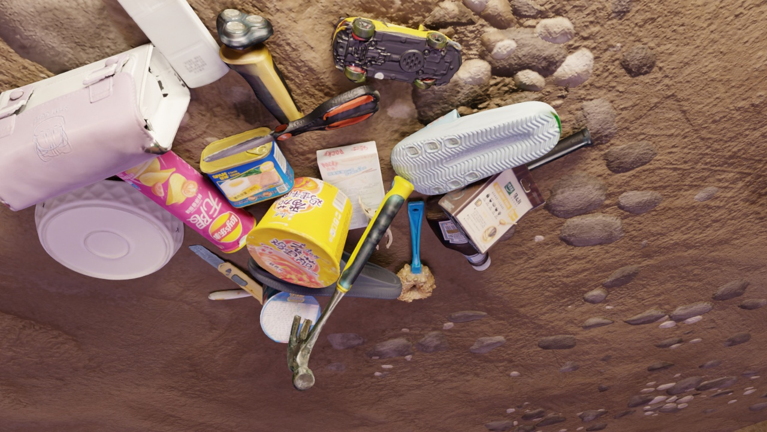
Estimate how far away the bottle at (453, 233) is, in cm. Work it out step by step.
Edges: (426, 199), (483, 270)
Real size parallel to the image plane ≈ 15.1 cm
Apparent size = sqrt((483 - 426)^2 + (270 - 199)^2) = 91 px
Focal length ≈ 550 px
Distance from the camera = focal length * real size / apparent size = 550 * 15.1 / 91 = 91.3 cm
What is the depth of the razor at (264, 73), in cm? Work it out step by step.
Edges: (241, 11), (280, 123)
Real size parallel to the image plane ≈ 14.0 cm
Apparent size = sqrt((280 - 241)^2 + (123 - 11)^2) = 119 px
Distance from the camera = focal length * real size / apparent size = 550 * 14.0 / 119 = 64.7 cm
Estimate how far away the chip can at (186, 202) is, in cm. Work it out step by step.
Edges: (132, 167), (243, 247)
Real size parallel to the image plane ≈ 18.8 cm
Apparent size = sqrt((243 - 132)^2 + (247 - 167)^2) = 137 px
Distance from the camera = focal length * real size / apparent size = 550 * 18.8 / 137 = 75.5 cm
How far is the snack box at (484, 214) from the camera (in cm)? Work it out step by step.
Edges: (458, 229), (528, 170)
Real size parallel to the image plane ≈ 13.4 cm
Apparent size = sqrt((528 - 458)^2 + (229 - 170)^2) = 92 px
Distance from the camera = focal length * real size / apparent size = 550 * 13.4 / 92 = 80.1 cm
